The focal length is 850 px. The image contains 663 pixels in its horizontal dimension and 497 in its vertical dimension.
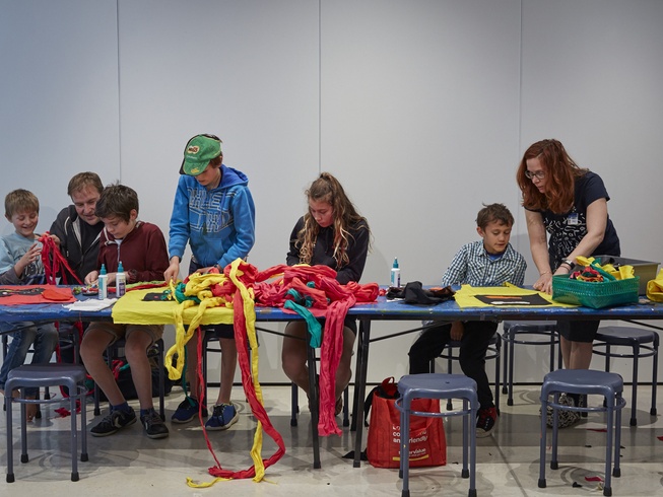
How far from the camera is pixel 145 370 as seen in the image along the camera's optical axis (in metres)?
4.60

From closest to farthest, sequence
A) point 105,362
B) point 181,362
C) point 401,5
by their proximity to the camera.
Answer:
point 181,362
point 105,362
point 401,5

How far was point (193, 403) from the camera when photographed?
16.3 feet

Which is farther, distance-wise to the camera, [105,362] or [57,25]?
[57,25]

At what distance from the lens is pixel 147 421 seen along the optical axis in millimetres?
4647

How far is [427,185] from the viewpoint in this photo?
5727mm

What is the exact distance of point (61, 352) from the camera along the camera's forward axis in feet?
17.2

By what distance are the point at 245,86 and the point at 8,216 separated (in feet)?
5.66

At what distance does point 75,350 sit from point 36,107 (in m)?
1.81

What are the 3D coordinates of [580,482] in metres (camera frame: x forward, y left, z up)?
(4.02, -1.17, -1.10)

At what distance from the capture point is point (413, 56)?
567 cm

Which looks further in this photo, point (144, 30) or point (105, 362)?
point (144, 30)

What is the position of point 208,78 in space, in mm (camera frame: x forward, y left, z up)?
(5675, 818, 1132)

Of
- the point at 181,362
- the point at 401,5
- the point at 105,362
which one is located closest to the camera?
the point at 181,362

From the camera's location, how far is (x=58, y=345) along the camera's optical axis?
4979mm

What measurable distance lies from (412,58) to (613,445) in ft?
9.08

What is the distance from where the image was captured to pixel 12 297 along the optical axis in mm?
4420

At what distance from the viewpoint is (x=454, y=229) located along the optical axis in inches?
226

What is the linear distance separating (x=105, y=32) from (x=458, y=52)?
2355mm

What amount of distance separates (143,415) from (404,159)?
7.82 ft

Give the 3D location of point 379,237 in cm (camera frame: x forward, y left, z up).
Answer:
(576, -32, 7)

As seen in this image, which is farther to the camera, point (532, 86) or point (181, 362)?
point (532, 86)

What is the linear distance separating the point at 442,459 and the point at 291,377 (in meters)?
0.93
